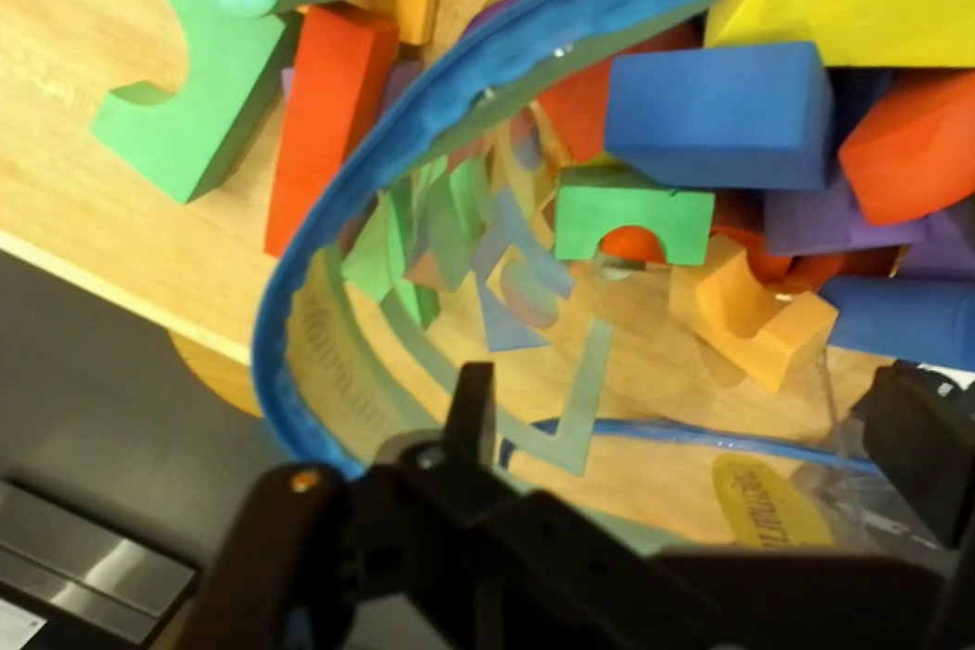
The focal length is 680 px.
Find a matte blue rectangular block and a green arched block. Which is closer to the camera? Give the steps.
Matte blue rectangular block: at (718, 114), depth ≈ 24.9 cm
Green arched block: at (636, 208), depth ≈ 34.3 cm
Comparison: 24.9 < 34.3
Answer: matte blue rectangular block
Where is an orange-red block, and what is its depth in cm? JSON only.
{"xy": [929, 149], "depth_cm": 24.6}
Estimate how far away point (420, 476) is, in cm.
10.8
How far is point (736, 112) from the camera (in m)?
0.246
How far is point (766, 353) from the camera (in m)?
0.318
